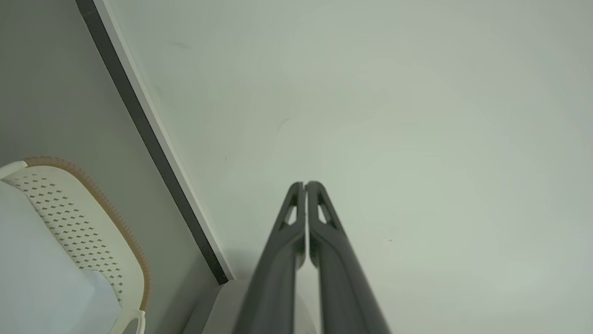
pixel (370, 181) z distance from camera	0.669 metres.
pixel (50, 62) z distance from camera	0.468 metres.
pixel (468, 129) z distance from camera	0.579 metres.
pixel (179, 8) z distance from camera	0.522 metres.
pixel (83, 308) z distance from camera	0.412 metres.
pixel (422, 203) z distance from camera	0.685 metres.
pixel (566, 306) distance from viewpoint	0.815 metres.
